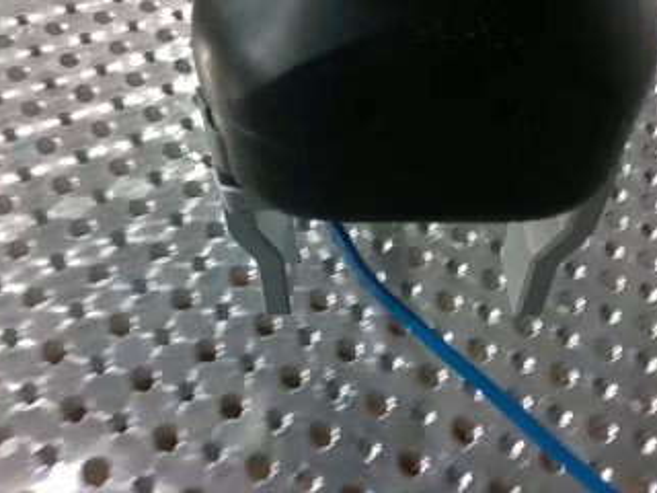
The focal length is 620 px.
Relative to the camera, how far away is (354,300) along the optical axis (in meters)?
0.212

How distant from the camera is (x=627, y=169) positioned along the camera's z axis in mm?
256

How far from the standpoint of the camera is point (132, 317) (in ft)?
0.665

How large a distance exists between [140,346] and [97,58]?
0.130 metres

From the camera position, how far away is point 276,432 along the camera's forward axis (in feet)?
0.612

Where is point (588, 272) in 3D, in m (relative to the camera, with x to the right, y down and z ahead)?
(0.096, 0.009, 0.227)

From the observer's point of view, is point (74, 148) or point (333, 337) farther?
point (74, 148)

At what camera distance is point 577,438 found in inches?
7.59

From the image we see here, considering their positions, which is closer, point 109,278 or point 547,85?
point 547,85

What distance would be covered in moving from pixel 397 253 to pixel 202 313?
7.1 cm

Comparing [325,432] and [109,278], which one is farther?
[109,278]

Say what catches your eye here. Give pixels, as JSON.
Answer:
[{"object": "blue cable", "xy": [450, 360]}]

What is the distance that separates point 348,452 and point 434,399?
3.3 centimetres

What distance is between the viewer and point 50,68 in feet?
0.842

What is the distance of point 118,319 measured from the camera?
20.2 cm

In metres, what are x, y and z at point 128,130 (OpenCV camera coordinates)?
(-0.076, -0.044, 0.243)

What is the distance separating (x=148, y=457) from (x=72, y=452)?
21 mm

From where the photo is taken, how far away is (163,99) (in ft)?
0.832
